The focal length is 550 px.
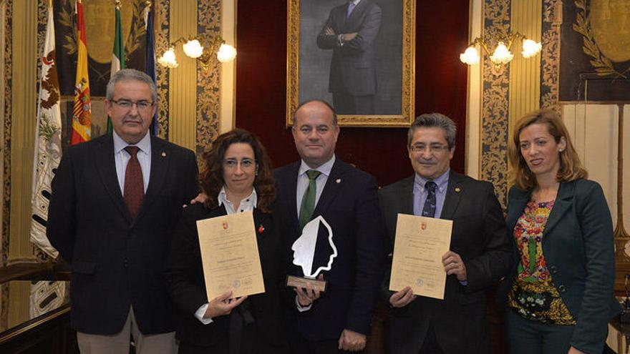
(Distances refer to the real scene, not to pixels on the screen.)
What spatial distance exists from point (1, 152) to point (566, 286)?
237 inches

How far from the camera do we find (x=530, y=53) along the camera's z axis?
5.86m

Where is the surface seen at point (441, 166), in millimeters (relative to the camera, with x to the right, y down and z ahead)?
(540, -43, 2342)

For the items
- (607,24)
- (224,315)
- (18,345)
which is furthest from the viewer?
(607,24)

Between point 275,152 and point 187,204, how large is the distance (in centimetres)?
402

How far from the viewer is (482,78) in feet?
20.5

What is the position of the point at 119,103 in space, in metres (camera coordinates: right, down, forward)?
(-0.86, -0.32, 2.40)

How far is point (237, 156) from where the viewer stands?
2170 mm

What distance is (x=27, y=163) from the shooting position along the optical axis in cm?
616

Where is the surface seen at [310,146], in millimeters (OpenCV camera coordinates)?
(-20, -132, 2402)

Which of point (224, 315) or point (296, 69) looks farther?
point (296, 69)

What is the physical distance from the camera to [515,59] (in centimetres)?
622

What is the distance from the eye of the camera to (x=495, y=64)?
6.03 meters

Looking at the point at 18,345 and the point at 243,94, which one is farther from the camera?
the point at 243,94

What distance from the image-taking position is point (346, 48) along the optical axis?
634cm

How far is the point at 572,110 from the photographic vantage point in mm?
6078

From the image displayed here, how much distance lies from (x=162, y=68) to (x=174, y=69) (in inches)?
5.5

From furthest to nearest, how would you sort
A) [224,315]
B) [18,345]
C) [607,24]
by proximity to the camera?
[607,24] > [18,345] > [224,315]

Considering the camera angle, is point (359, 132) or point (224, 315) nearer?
point (224, 315)

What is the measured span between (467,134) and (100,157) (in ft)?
15.6

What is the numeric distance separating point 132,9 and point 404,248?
17.3 feet

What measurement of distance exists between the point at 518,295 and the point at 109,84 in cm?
203

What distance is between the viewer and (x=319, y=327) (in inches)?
89.4
